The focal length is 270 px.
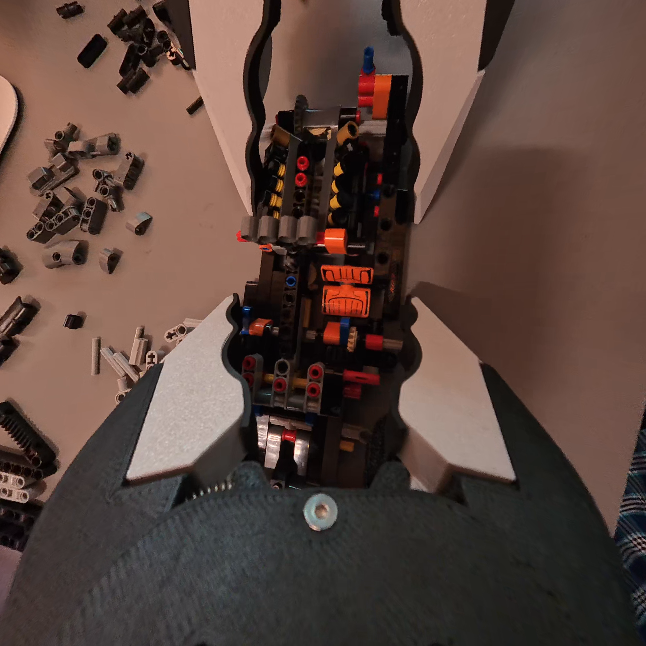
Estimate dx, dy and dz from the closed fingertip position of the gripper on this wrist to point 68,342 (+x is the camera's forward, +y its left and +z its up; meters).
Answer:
(0.031, 0.172, -0.029)

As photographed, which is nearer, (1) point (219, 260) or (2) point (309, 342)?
(2) point (309, 342)

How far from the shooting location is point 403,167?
0.154 m

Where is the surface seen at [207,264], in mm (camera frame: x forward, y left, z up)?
(171, 73, 37)

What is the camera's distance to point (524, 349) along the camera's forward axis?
0.466 ft

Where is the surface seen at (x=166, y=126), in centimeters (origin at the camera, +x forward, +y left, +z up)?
(18.0, 10.4, 13.0)

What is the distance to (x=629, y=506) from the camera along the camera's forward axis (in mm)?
155

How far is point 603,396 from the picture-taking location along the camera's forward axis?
0.444ft

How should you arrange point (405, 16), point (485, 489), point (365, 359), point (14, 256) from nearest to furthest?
point (485, 489) < point (405, 16) < point (365, 359) < point (14, 256)

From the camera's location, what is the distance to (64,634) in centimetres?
3.7

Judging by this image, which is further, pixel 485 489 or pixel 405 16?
pixel 405 16

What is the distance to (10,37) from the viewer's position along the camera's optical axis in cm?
20.3

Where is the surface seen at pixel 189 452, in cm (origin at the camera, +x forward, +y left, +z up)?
(6.2, 3.1, -3.0)

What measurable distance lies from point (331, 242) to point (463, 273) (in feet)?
0.273

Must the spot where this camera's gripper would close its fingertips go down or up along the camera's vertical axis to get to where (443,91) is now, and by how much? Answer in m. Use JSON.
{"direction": "up", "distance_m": 0.068}

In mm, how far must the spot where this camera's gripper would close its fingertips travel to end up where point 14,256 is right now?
225

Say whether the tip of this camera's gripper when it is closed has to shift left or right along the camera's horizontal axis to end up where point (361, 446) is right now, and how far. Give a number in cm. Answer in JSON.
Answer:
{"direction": "right", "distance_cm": 2.2}

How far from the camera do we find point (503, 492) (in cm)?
5.6

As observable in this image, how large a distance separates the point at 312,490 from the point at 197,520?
2.1 cm

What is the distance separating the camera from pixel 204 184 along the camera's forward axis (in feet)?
0.571

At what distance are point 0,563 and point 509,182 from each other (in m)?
0.395

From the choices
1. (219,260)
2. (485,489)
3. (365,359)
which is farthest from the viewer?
(219,260)

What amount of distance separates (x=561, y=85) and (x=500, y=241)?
89 millimetres

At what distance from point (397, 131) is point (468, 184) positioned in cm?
4.9

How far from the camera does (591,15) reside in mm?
145

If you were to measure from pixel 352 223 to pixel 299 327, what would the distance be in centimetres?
5.6

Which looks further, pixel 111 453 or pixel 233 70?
pixel 233 70
